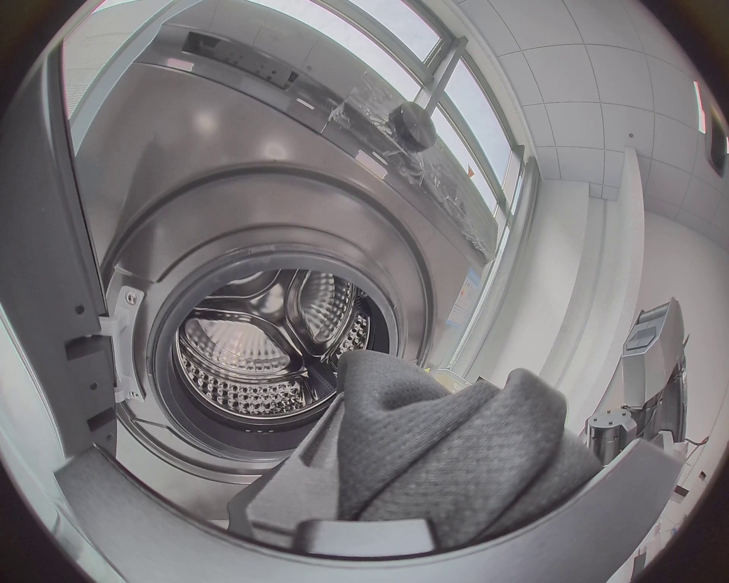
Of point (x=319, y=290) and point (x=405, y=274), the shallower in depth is point (x=405, y=274).
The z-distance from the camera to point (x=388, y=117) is 16.4 cm.
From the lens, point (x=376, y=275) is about 23.5 cm away.
